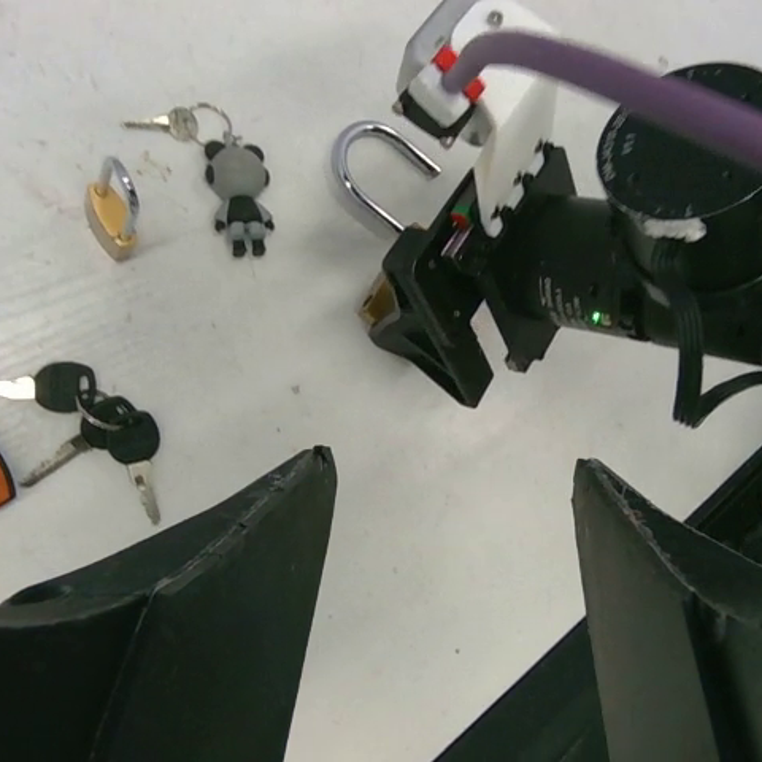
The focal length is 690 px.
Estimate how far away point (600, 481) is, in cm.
12.2
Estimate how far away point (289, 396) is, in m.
0.360
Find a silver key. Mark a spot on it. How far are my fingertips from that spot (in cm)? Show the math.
Where the fingertips would meet: pixel (450, 467), depth: about 14.9 cm
Silver key: pixel (177, 123), depth: about 33.7 cm
Ahead = object depth - fingertip depth = 33.7 - 14.9 = 18.8 cm
Right of the fingertips: about -14.2 cm
Down from the fingertips: about -14.8 cm
Distance = sqrt(ahead^2 + right^2 + down^2) = sqrt(18.8^2 + (-14.2)^2 + (-14.8)^2) = 27.8 cm
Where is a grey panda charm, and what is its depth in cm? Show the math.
Pixel: (237, 173)
Edges: (233, 138), (244, 253)
Size in pixels = sqrt((244 - 233)^2 + (253 - 138)^2) = 116 px
Physical size: about 5.8 cm
Depth = focal length * physical size / size in pixels = 690 * 5.8 / 116 = 34.5 cm
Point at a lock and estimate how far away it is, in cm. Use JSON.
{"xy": [105, 221], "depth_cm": 29.8}
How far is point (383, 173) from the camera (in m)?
0.399
